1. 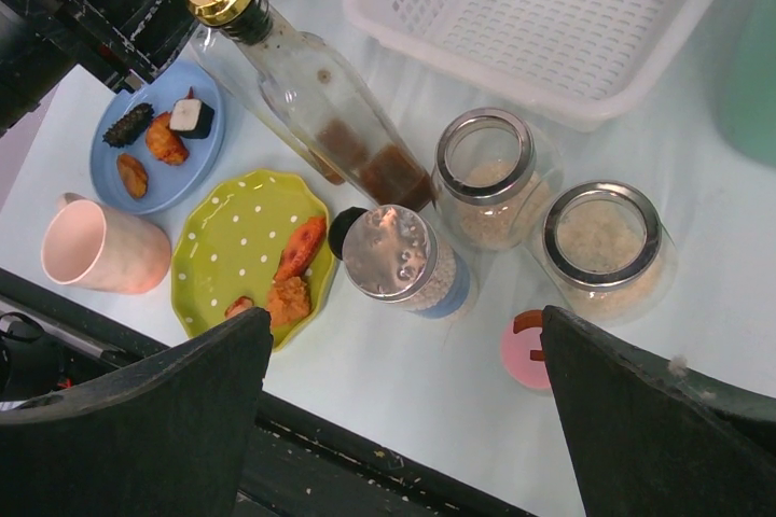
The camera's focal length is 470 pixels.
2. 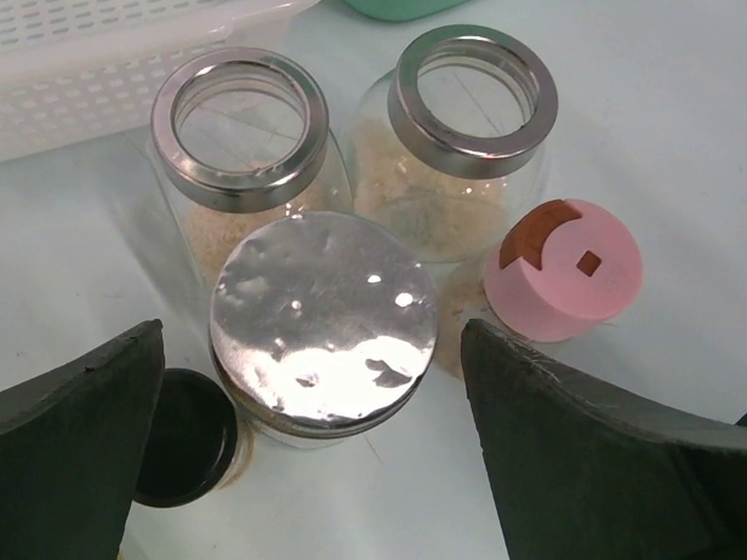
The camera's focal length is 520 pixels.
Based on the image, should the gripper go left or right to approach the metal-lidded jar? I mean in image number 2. left
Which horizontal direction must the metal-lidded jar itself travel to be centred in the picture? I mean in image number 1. left
